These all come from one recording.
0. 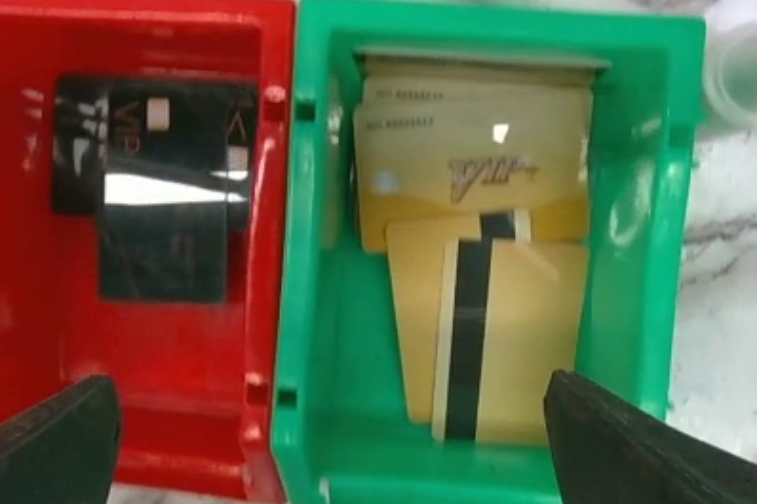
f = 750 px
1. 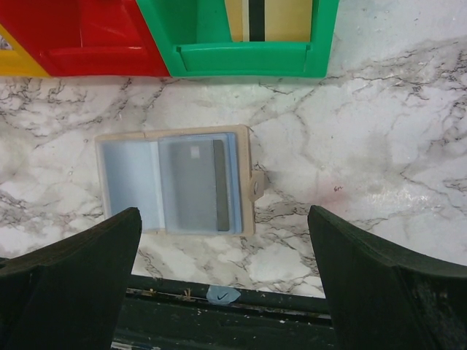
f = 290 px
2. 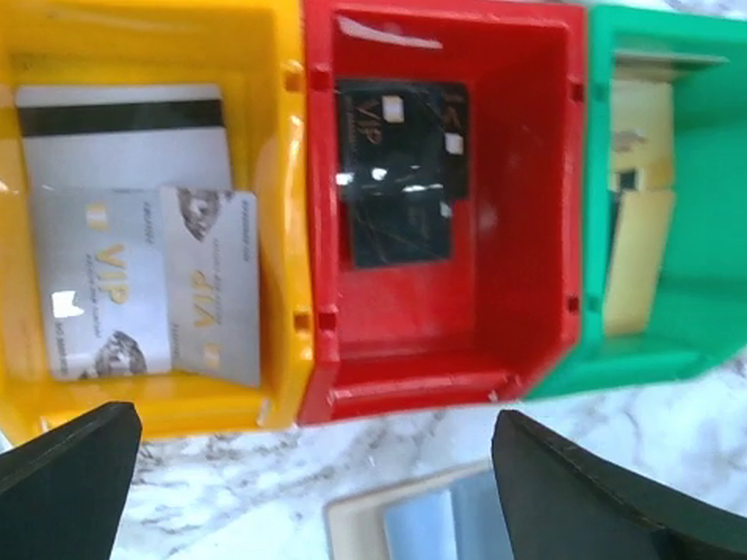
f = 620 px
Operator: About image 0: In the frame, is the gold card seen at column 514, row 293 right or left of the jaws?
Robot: Right
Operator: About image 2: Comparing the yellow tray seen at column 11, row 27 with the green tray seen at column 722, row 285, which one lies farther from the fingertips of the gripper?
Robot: The green tray
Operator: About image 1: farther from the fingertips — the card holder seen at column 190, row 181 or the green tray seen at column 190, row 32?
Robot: The green tray
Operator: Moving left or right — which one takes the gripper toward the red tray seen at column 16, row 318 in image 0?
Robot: Left
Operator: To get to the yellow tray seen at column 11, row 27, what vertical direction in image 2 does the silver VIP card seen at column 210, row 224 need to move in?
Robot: Up
